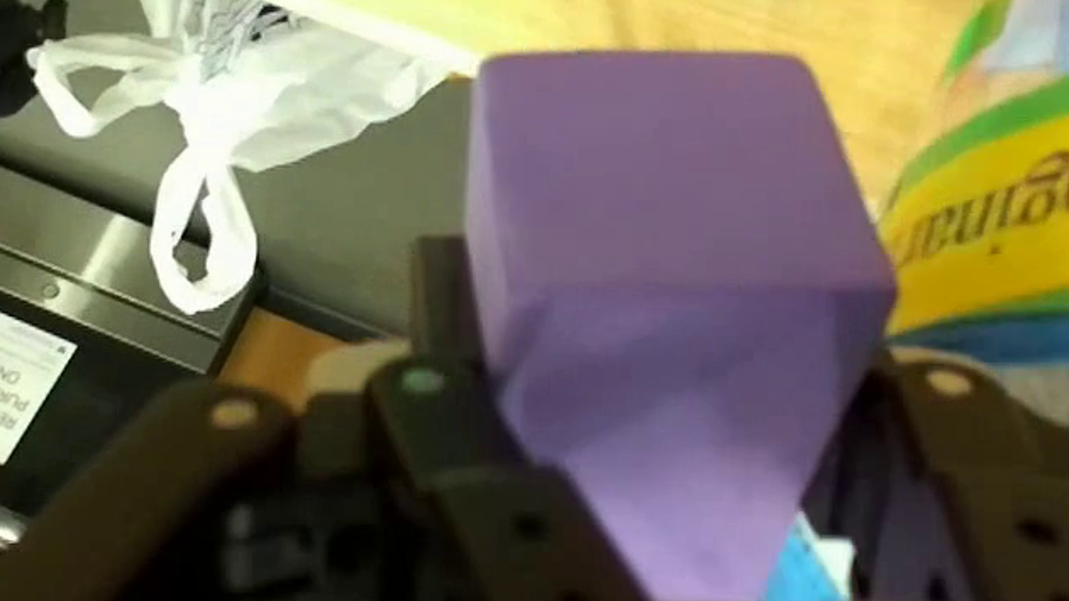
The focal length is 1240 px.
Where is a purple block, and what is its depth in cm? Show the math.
Pixel: (678, 256)
Edge pixels: (483, 330), (881, 330)
Size in the image = 881 - 483 = 398 px
Real size ≈ 4.0 cm
Depth = focal length · real size / size in the image = 1240 · 4.0 / 398 = 12.5 cm
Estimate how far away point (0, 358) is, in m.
2.535
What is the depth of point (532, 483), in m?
0.101
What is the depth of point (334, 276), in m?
2.776
